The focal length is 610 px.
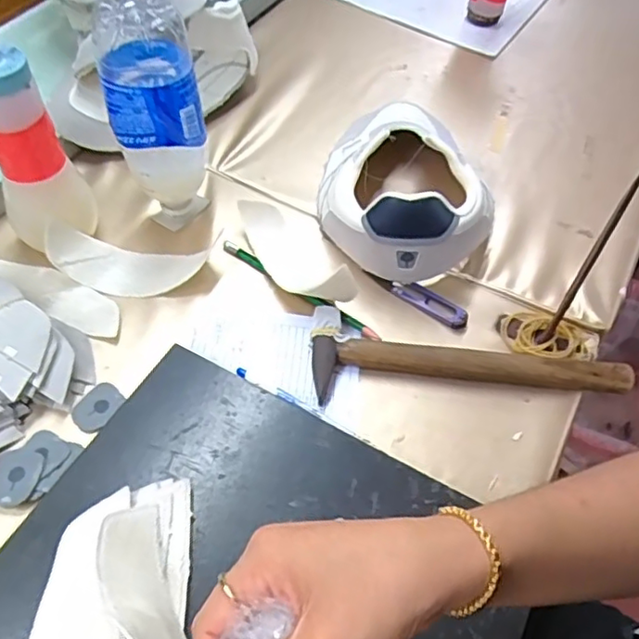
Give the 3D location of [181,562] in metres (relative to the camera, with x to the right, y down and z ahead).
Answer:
(-0.085, 0.150, 0.377)

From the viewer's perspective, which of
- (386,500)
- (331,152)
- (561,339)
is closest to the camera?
(386,500)

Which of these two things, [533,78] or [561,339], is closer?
[561,339]

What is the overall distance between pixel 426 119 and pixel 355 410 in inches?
13.62

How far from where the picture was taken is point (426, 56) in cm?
76.4

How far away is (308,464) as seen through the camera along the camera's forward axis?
422 mm

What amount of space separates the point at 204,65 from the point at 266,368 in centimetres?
34.7

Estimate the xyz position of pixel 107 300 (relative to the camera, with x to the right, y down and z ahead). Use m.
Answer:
(-0.180, -0.016, 0.516)

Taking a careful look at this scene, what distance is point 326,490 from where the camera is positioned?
41.2 centimetres

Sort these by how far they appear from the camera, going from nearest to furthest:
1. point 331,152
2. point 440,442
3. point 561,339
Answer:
1. point 440,442
2. point 561,339
3. point 331,152

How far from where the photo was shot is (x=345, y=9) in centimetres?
80.8

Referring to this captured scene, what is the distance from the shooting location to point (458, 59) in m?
0.76

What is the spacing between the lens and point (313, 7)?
800mm

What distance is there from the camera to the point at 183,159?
513 millimetres

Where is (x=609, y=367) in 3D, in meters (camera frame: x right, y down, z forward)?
(0.227, 0.038, 0.480)

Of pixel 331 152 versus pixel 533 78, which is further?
pixel 533 78

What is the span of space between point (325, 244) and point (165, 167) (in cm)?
15.8

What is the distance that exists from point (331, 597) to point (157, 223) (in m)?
0.42

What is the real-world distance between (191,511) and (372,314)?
0.22 meters

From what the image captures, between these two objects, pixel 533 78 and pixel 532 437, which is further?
pixel 533 78

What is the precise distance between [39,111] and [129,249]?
0.15 m

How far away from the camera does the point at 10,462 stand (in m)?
0.43

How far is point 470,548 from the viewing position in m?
0.26
